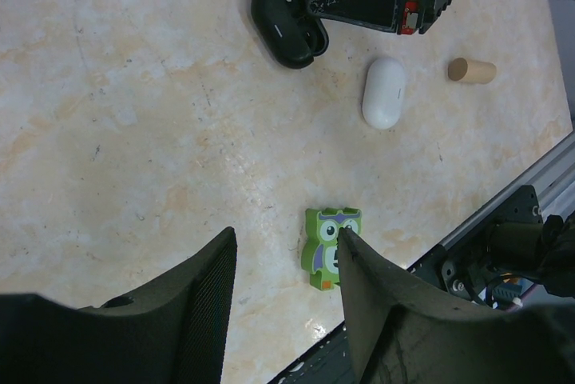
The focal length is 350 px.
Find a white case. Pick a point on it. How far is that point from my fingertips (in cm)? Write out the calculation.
Where the fingertips would meet: at (287, 237), depth ≈ 14.9 cm
White case: at (383, 91), depth ≈ 31.3 cm
Forward = object depth - fingertip depth = 31.3 - 14.9 = 16.4 cm
Right of the fingertips ≈ 8.7 cm
Down from the fingertips ≈ -11.0 cm
Straight-line distance = √(forward² + right² + down²) = √(16.4² + 8.7² + (-11.0)²) = 21.6 cm
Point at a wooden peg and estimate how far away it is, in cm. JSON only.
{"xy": [472, 71], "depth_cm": 36.7}
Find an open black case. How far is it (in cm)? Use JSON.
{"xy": [288, 33], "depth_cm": 26.4}
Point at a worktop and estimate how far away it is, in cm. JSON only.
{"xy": [103, 144], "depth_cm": 23.1}
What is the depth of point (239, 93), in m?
0.273
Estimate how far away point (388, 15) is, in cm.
22.4
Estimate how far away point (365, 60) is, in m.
0.328
